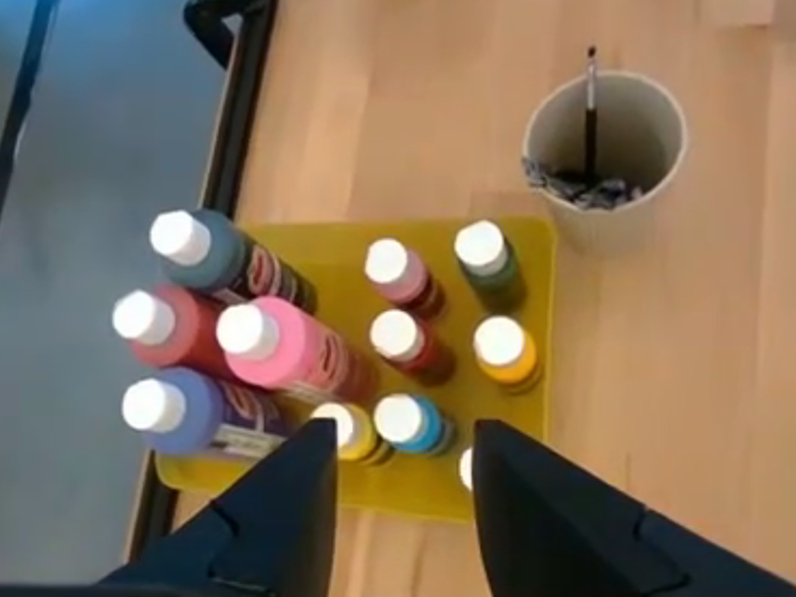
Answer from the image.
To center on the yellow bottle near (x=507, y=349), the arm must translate right.
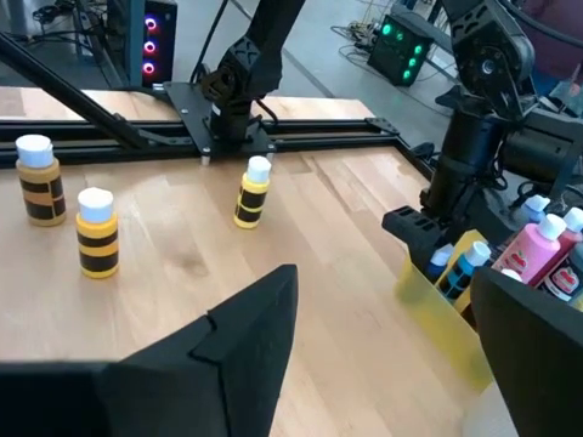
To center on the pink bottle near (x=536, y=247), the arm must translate right.
